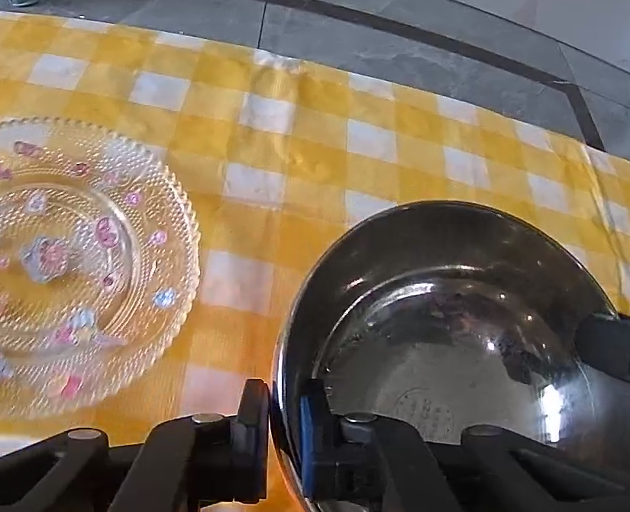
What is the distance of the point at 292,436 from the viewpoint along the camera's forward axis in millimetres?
137

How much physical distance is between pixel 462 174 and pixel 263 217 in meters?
0.131

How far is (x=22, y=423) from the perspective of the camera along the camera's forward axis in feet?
0.617

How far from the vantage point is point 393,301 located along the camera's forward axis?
18.7 centimetres

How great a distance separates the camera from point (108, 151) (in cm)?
25.3

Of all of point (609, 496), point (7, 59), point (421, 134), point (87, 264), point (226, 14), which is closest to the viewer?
point (609, 496)

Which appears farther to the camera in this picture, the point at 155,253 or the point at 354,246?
the point at 155,253

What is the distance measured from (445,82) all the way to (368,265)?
1015 mm

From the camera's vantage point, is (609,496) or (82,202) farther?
(82,202)

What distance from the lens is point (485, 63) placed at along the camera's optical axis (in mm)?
1184

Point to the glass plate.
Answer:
[36,260]

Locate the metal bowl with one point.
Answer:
(448, 352)

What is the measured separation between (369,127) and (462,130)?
6.9cm

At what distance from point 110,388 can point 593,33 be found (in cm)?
154.9

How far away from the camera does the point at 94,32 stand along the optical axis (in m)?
0.315

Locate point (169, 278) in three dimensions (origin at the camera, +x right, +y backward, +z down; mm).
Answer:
(-60, -231, 9)

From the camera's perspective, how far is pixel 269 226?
269mm

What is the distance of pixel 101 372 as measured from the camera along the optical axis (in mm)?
208

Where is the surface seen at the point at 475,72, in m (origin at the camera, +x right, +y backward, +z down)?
(0.348, -1.152, -0.395)
